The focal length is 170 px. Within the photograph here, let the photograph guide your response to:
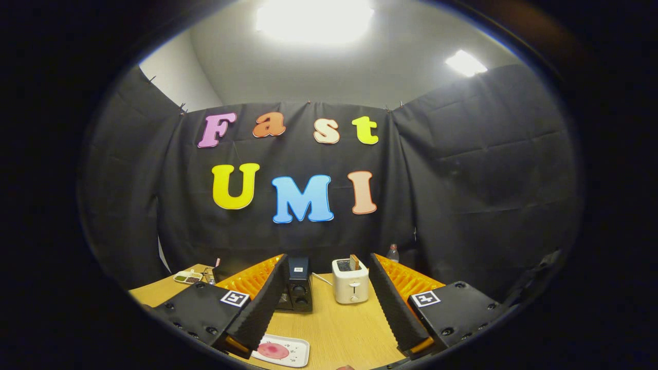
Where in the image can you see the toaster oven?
(297, 293)

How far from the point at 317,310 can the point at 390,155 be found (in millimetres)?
1129

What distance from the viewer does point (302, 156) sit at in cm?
103.7

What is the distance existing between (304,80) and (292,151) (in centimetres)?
193.6

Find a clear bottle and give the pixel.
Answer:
(393, 253)

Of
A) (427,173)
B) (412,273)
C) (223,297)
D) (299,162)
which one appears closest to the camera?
(223,297)

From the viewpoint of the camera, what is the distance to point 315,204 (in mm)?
977

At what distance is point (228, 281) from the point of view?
0.08 metres

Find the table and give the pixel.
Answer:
(339, 329)

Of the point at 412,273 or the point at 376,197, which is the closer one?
the point at 412,273

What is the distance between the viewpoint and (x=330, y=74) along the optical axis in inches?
74.98

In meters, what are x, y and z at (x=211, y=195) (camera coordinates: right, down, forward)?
(-0.759, 0.027, 0.848)

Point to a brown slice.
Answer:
[354, 262]

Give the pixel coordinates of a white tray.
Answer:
(293, 354)

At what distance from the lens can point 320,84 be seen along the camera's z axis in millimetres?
2088

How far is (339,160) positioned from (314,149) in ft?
0.59

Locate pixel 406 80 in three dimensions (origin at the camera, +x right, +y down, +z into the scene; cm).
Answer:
(112.5, -195.6, 185.3)

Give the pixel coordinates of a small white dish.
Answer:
(187, 277)

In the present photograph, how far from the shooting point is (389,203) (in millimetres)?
1054

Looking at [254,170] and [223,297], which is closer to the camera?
[223,297]

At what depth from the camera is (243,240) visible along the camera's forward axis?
837 millimetres

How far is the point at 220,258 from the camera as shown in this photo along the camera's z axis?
0.77 metres

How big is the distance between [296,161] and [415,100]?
1.01 metres
